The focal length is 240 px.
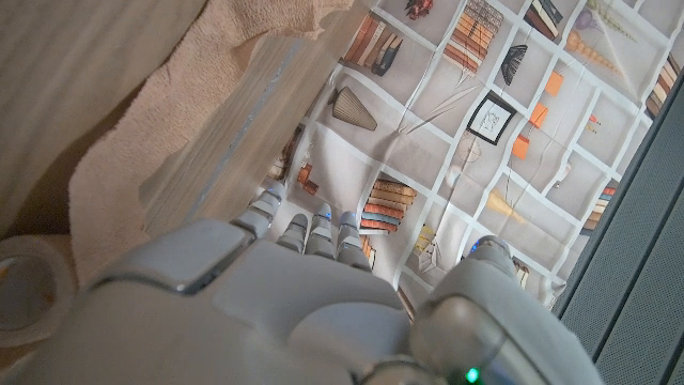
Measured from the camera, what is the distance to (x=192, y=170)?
25.0cm

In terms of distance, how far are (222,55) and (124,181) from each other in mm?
113

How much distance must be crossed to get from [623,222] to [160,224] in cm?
184.5

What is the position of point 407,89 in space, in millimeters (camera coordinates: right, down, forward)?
(155, -260, 601)

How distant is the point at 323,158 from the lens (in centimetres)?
57.2

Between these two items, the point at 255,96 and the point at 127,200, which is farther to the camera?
the point at 255,96

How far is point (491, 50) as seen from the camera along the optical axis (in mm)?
629

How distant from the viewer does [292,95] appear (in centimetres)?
40.7

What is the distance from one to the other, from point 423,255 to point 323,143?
0.36 metres

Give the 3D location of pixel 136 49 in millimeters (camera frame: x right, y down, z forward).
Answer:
(-114, -76, 129)

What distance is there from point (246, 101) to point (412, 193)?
43.7 centimetres

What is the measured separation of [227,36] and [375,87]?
0.46 meters

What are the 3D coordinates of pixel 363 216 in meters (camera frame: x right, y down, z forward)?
(0.045, 0.038, 0.614)

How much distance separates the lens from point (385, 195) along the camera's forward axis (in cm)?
60.5

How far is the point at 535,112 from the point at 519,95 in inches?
2.52

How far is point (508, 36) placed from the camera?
0.63 metres

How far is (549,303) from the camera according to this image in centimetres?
67.4

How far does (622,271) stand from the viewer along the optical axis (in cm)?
115.1

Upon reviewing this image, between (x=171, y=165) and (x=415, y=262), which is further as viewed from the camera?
(x=415, y=262)

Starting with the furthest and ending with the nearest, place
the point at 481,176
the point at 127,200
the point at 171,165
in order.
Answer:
the point at 481,176
the point at 171,165
the point at 127,200

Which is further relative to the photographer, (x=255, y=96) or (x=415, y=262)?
(x=415, y=262)

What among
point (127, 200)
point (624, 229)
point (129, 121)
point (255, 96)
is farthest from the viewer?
point (624, 229)

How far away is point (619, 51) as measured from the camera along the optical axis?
66.8 cm
